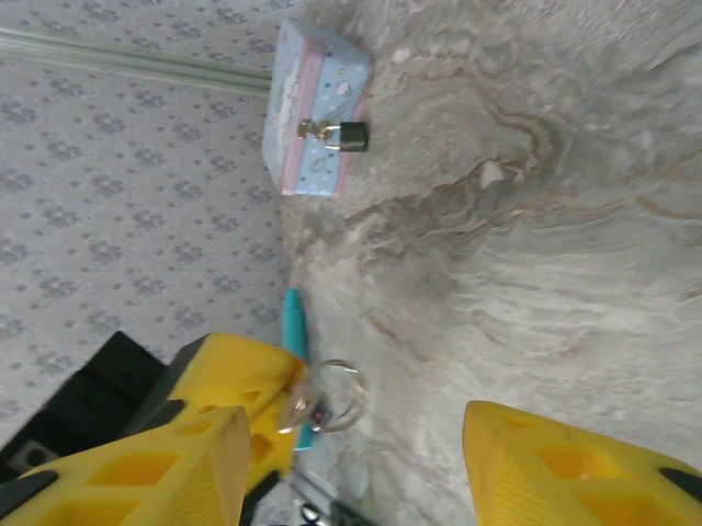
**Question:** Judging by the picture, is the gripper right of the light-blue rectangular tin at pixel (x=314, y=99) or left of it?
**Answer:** right

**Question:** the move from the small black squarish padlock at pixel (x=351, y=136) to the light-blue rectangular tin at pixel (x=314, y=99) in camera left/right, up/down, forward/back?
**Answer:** 1.5 inches to the left; 1.5 inches up; 0.3 inches back

